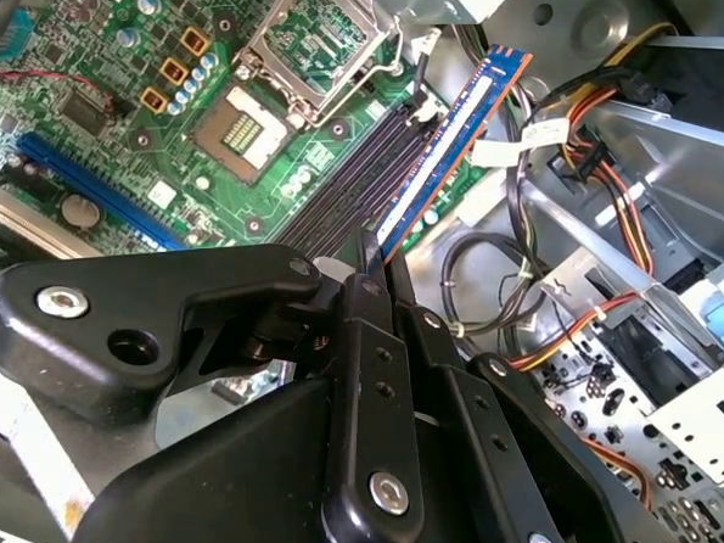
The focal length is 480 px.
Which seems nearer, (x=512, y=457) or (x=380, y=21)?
(x=512, y=457)

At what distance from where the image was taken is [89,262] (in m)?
0.077

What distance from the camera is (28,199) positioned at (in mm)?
260

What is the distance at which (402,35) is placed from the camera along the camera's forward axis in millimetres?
223

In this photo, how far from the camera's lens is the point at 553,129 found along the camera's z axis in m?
0.241

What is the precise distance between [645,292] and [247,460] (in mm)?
156

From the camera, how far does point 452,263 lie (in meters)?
0.308

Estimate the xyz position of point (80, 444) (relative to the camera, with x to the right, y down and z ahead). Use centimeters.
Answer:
(-3.7, 2.3, 6.2)

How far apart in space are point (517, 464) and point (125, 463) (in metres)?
0.060

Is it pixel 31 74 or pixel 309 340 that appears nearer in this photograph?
pixel 309 340

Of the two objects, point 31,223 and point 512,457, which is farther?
point 31,223

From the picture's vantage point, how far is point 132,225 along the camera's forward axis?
0.277 meters

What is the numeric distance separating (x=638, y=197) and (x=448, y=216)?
0.114 m

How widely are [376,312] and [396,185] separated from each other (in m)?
0.173

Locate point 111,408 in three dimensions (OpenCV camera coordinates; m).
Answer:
(-0.034, 0.019, 0.064)

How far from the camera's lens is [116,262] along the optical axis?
8.1 centimetres

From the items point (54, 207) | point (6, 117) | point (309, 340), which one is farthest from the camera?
point (54, 207)

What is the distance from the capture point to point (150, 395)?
6.6 centimetres

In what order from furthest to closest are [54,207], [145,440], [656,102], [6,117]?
[54,207], [6,117], [656,102], [145,440]

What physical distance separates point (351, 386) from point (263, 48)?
0.208 metres

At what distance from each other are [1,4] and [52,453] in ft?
0.655

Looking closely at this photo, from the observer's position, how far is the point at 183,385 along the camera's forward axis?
9.2 cm

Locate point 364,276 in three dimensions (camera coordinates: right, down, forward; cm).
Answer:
(0.1, 0.1, 12.5)
